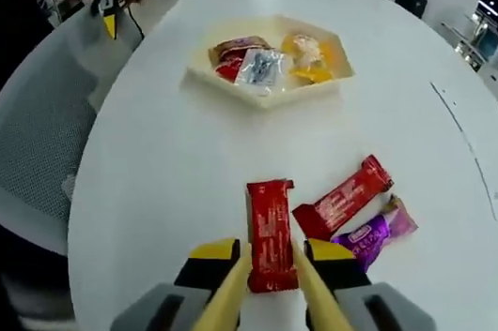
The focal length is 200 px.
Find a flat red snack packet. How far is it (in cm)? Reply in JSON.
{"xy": [271, 233], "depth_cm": 13.2}
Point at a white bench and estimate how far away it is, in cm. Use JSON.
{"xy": [155, 172], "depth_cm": 16.0}
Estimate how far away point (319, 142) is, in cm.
18.9
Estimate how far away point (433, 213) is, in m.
0.155
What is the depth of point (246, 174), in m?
0.167
